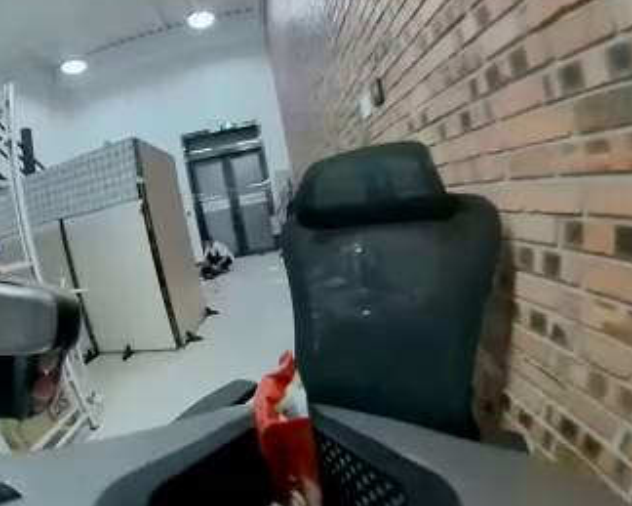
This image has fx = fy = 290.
<question>Taking 1m as the threshold, is pixel (471, 188) beyond it from the camera? True or false?</question>
<answer>False</answer>
<question>Along the viewing direction, how far away is pixel (500, 274)?</question>
<answer>Approx. 0.609m</answer>
<question>what is distance of pixel (55, 274) to the camera</question>
<answer>Approx. 2.073m</answer>
<question>i need the depth for pixel (443, 36)</question>
<answer>Approx. 0.583m</answer>
<question>Work out how far pixel (254, 278) is from pixel (350, 270).</question>
<answer>Approx. 3.944m</answer>
